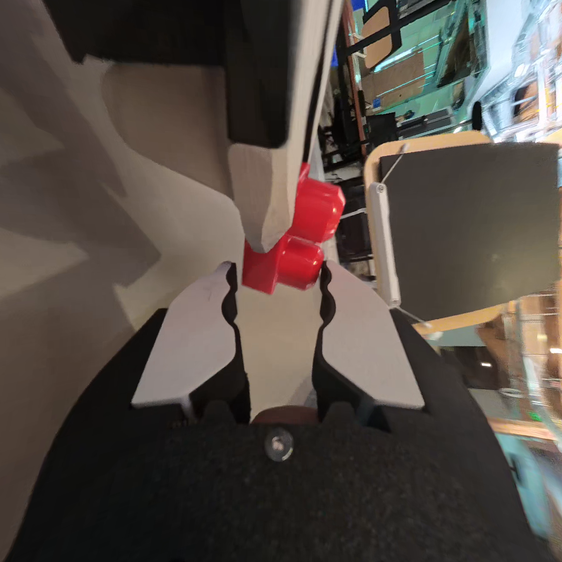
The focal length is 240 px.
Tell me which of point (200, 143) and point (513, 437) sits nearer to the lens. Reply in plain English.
Checking point (200, 143) against point (513, 437), the one with less depth is point (200, 143).

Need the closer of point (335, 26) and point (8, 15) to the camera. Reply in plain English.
Comparing point (335, 26) and point (8, 15), the smaller distance from the camera belongs to point (335, 26).

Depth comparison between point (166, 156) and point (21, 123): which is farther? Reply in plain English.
Of point (166, 156) and point (21, 123), the more remote from the camera is point (21, 123).

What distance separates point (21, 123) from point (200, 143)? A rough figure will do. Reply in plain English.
Going straight from point (21, 123) to point (200, 143) covers 11cm.

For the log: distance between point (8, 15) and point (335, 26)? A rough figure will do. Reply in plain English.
The distance from point (8, 15) to point (335, 26) is 15cm.

